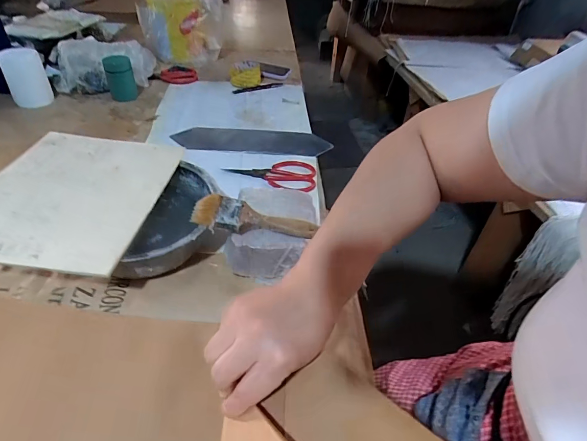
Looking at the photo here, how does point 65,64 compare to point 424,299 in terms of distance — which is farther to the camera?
point 424,299

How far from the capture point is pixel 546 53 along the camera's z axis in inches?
64.56

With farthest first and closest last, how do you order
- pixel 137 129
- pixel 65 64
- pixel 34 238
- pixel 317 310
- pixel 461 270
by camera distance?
1. pixel 461 270
2. pixel 65 64
3. pixel 137 129
4. pixel 34 238
5. pixel 317 310

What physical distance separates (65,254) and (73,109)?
0.60 metres

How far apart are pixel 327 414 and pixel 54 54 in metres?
1.22

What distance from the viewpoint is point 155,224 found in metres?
0.48

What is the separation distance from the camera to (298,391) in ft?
0.94

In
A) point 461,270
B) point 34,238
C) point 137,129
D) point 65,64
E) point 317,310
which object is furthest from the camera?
point 461,270

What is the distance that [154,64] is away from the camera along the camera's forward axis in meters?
1.02

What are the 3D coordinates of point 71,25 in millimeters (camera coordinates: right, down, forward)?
(-713, -622, 1125)

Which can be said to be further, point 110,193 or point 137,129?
point 137,129

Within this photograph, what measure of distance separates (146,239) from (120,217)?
0.170ft

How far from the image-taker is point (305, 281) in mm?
305

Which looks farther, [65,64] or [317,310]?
[65,64]

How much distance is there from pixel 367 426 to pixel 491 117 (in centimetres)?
25.5

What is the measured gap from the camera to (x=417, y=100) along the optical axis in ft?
5.06

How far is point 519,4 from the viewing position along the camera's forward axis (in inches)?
73.81

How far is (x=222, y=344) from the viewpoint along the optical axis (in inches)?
10.55

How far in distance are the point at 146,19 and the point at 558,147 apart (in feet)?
3.68

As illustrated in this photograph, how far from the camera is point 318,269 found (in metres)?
0.31

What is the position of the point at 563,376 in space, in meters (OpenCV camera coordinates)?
(0.154, 0.090, 0.219)

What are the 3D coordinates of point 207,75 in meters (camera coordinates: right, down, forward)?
(-0.279, -0.464, 1.153)

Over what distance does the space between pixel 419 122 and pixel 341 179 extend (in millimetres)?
1457
